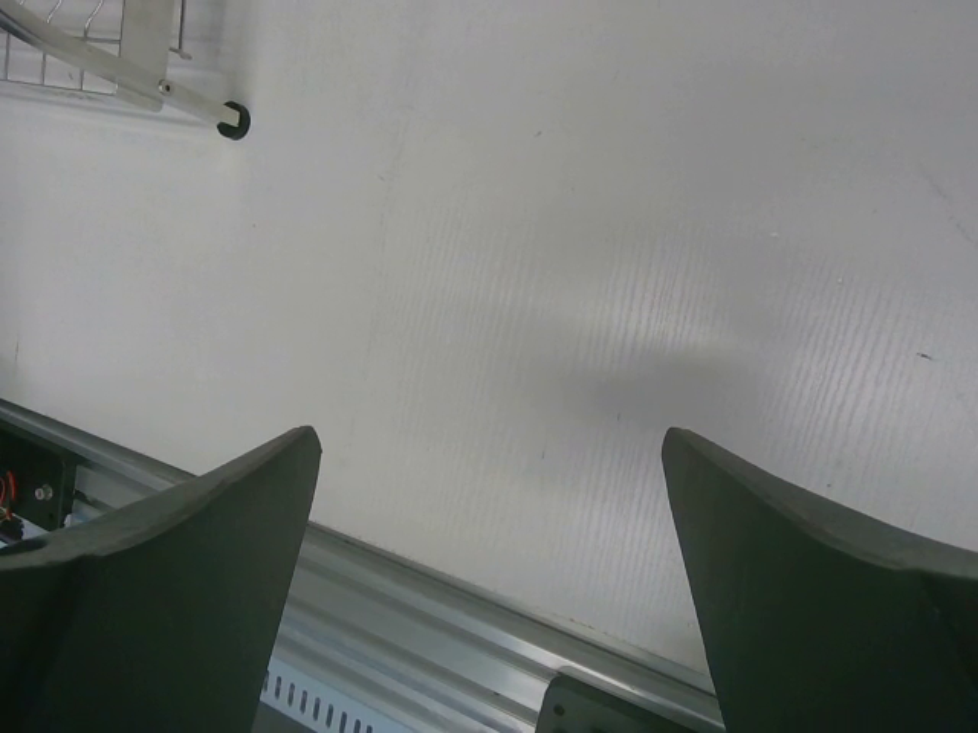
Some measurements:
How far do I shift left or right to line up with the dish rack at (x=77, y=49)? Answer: Left 20.2 centimeters
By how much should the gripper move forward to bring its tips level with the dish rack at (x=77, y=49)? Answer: 22.6 centimeters
